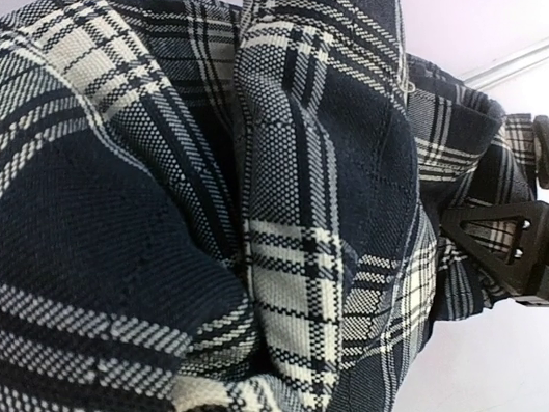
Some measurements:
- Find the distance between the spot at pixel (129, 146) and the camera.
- 7.6 centimetres.
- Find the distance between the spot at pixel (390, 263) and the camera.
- 10.1 centimetres.
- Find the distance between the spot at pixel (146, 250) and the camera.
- 6.1 centimetres.
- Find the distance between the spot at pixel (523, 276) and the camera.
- 17.6 centimetres.
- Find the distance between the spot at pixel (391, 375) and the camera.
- 12.9 centimetres.
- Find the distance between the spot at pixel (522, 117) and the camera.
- 21.8 centimetres.
